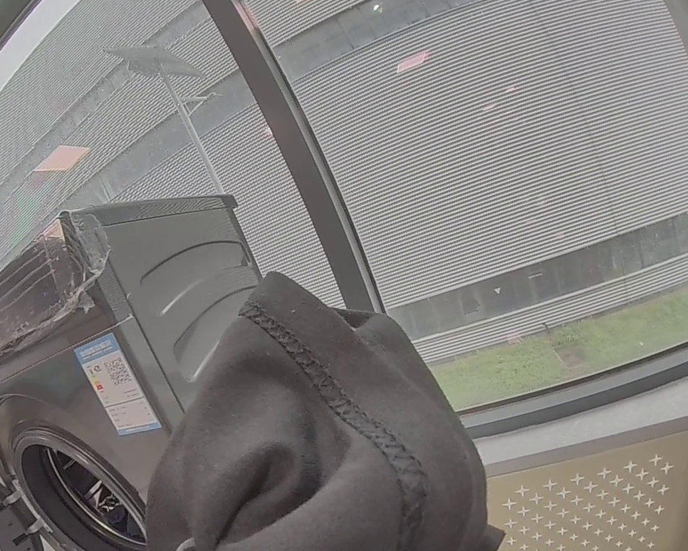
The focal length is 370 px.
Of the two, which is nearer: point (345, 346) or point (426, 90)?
point (345, 346)

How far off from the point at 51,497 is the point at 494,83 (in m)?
1.340

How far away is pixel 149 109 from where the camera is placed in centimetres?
98.5

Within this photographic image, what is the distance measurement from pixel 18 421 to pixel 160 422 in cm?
31.0

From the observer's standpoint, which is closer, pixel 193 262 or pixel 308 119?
pixel 193 262

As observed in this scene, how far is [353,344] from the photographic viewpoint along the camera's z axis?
0.316 ft

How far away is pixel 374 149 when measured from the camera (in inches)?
37.98

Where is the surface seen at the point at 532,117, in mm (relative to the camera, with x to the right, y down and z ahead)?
(479, -392, 908)

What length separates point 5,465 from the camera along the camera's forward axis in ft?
1.383

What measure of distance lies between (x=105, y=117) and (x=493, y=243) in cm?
120.7

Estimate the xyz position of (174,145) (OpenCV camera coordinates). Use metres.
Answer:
(-0.470, -0.399, 0.998)

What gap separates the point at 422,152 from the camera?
95.6cm

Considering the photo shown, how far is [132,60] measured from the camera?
37.66 inches

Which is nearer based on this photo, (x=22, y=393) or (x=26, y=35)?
(x=22, y=393)

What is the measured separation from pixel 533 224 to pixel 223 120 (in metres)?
0.849

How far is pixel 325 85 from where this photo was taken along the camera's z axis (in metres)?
0.930

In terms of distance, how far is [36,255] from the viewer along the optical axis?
290mm
